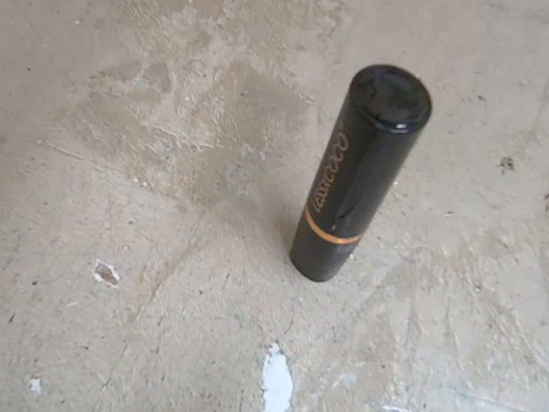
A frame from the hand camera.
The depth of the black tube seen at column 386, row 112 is 127mm.
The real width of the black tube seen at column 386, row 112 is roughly 18mm.
